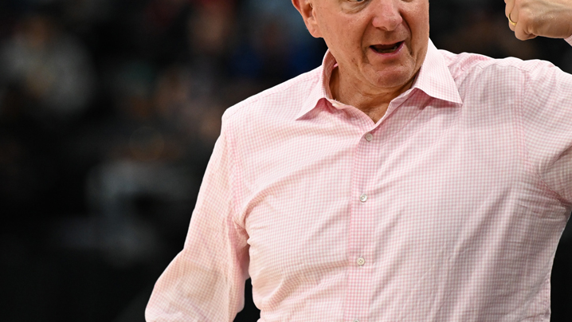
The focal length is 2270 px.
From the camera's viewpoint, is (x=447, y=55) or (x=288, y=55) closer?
(x=447, y=55)

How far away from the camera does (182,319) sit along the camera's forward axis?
5024 mm

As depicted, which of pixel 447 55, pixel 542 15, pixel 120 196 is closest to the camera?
pixel 542 15

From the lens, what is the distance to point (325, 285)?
461cm

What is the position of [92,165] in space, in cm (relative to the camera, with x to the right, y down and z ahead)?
(-136, 3, 1596)

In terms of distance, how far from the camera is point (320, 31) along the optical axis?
505cm

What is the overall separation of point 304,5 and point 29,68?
12.0 m

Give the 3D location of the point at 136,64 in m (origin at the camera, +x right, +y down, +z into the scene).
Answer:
(-1.12, -0.73, 17.09)

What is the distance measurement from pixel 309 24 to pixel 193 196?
912 centimetres

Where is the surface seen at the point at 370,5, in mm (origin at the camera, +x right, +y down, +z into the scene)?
(174, -322, 4695)

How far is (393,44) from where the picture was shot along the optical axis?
4.70m

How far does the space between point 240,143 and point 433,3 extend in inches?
454

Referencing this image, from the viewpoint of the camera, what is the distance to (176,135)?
15271 mm

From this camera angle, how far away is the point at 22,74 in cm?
1691

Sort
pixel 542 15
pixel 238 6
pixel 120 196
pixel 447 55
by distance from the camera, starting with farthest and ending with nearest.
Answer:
pixel 238 6, pixel 120 196, pixel 447 55, pixel 542 15

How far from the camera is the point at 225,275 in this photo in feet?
16.6

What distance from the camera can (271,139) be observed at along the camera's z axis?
4988 millimetres

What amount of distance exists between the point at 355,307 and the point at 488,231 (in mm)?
307

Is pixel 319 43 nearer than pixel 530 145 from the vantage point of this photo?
No

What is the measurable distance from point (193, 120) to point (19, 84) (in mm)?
1459

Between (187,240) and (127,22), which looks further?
(127,22)

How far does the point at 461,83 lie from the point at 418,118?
0.12 m

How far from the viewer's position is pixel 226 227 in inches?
198
